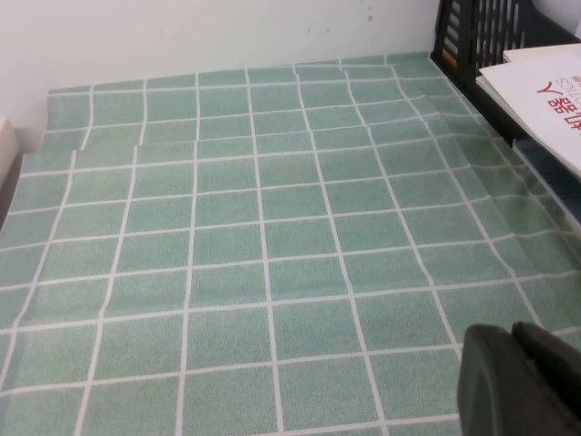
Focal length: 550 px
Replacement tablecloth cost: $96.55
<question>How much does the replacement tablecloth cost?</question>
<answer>$96.55</answer>
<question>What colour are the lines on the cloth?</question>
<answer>White</answer>
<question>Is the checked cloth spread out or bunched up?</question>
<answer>Spread out flat</answer>
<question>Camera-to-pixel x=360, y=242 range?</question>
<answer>401 millimetres</answer>
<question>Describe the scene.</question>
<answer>A green cloth with a white grid pattern is spread over a flat surface, and most of it is empty. At the upper right there is a white item with red markings next to dark objects. A black gripper part shows at the lower right corner.</answer>
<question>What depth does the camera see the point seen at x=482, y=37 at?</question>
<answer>514 millimetres</answer>
